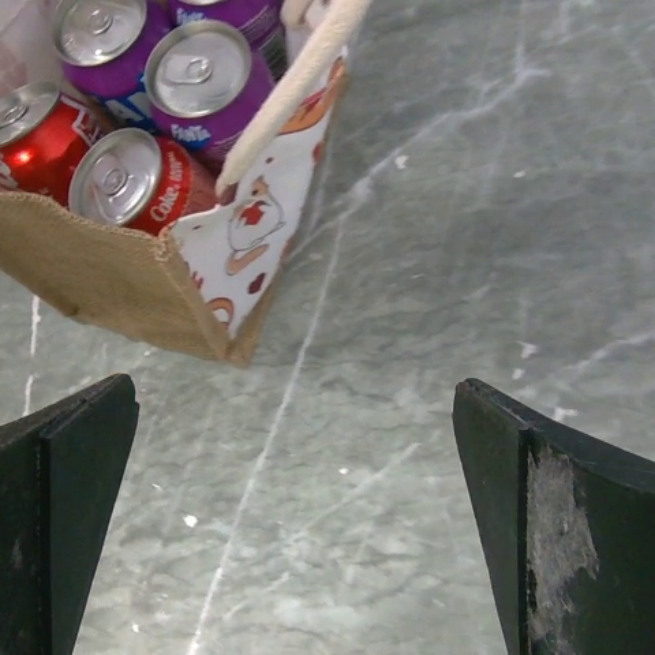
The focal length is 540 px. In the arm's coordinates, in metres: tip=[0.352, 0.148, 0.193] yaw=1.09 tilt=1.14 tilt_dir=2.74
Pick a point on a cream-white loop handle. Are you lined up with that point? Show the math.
Cream-white loop handle: at (314, 55)
Where the gripper would land if lowered vertically: (359, 427)
Error right in the image ≈ 0.007 m, after correcting for the viewing angle (in raw pixels, the point is left of the landing spot)
Error up in the image ≈ 0.089 m
Image right, in the arm's axes = (cos(yaw), sin(yaw)) = (cos(1.09), sin(1.09)) = (0.462, 0.887)
Image up, in the arm's axes = (-sin(yaw), cos(yaw)) = (-0.887, 0.462)
Move = error right · image right + error up · image up = 0.007 · (0.462, 0.887) + 0.089 · (-0.887, 0.462) = (-0.076, 0.047) m
Target = tip + move = (0.352, 0.148) + (-0.076, 0.047) = (0.276, 0.195) m
Length of the move = √((-0.076)² + 0.047²) = 0.089 m
Lined up (within 0.02 m)? 0.089 ≥ 0.02, so no
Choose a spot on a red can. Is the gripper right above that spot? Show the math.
Red can: at (33, 137)
Where the gripper would land if lowered vertically: (359, 427)
Error right in the image ≈ -0.146 m
Error up in the image ≈ 0.133 m
Image right, in the arm's axes = (cos(yaw), sin(yaw)) = (cos(1.09), sin(1.09)) = (0.462, 0.887)
Image up, in the arm's axes = (-sin(yaw), cos(yaw)) = (-0.887, 0.462)
Move = error right · image right + error up · image up = -0.146 · (0.462, 0.887) + 0.133 · (-0.887, 0.462) = (-0.185, -0.068) m
Target = tip + move = (0.352, 0.148) + (-0.185, -0.068) = (0.167, 0.080) m
Length of the move = √((-0.185)² + (-0.068)²) = 0.197 m
Lined up (within 0.02 m)? 0.197 ≥ 0.02, so no
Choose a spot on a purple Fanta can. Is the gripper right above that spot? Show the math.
Purple Fanta can: at (105, 40)
Where the gripper would land if lowered vertically: (359, 427)
Error right in the image ≈ -0.116 m
Error up in the image ≈ 0.189 m
Image right, in the arm's axes = (cos(yaw), sin(yaw)) = (cos(1.09), sin(1.09)) = (0.462, 0.887)
Image up, in the arm's axes = (-sin(yaw), cos(yaw)) = (-0.887, 0.462)
Move = error right · image right + error up · image up = -0.116 · (0.462, 0.887) + 0.189 · (-0.887, 0.462) = (-0.221, -0.016) m
Target = tip + move = (0.352, 0.148) + (-0.221, -0.016) = (0.131, 0.132) m
Length of the move = √((-0.221)² + (-0.016)²) = 0.222 m
Lined up (within 0.02 m)? 0.222 ≥ 0.02, so no
